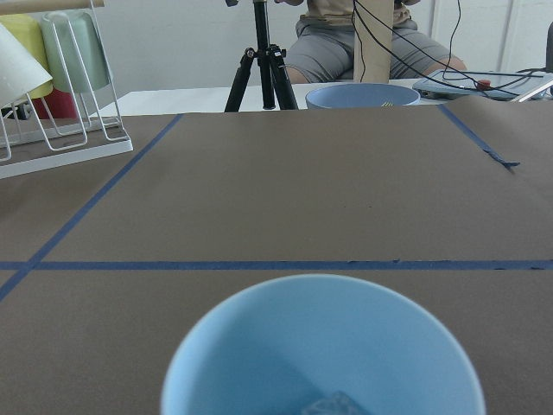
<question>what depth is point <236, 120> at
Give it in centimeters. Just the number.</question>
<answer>59.5</answer>
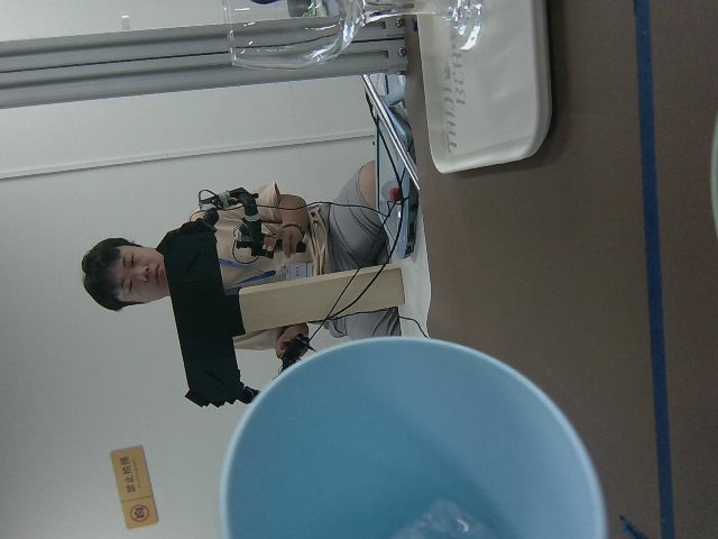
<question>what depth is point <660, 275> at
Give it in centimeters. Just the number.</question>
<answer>26.4</answer>
